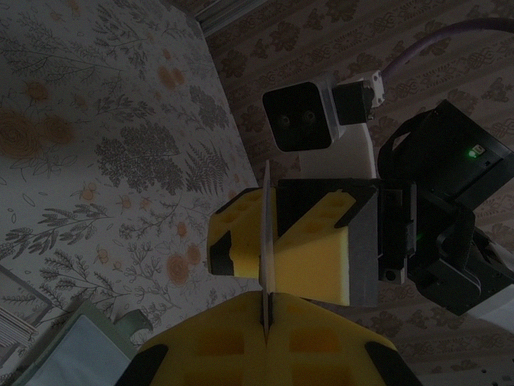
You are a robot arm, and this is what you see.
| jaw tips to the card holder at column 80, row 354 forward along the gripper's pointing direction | 10.1 cm |
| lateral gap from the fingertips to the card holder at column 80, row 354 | left 14.9 cm |
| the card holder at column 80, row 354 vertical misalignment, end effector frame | down 15.7 cm |
